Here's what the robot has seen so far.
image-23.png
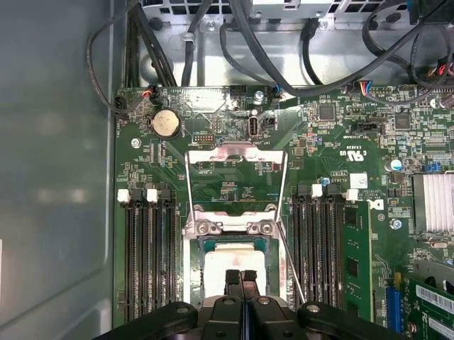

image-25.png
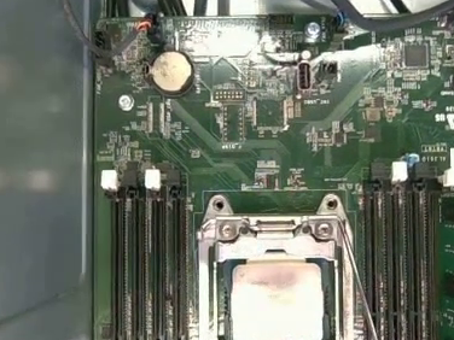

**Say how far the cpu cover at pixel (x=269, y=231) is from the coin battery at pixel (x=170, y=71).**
0.092 m

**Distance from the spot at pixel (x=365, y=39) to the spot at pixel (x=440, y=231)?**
0.102 m

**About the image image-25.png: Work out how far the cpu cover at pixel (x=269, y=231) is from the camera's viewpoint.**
0.230 m

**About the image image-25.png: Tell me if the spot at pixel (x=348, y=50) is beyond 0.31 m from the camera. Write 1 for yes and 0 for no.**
0

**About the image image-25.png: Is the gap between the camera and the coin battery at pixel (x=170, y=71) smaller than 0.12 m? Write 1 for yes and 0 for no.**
0

